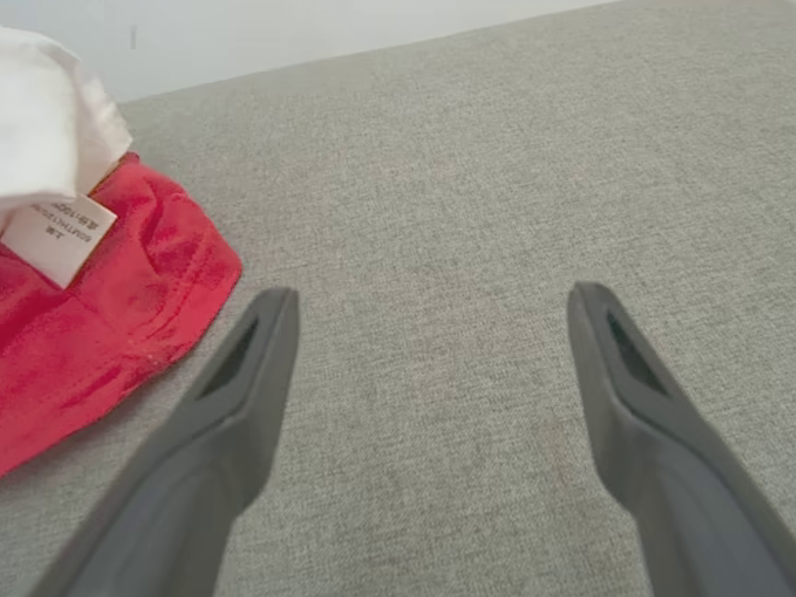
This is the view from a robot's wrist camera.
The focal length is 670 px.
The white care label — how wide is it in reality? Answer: ~23 mm
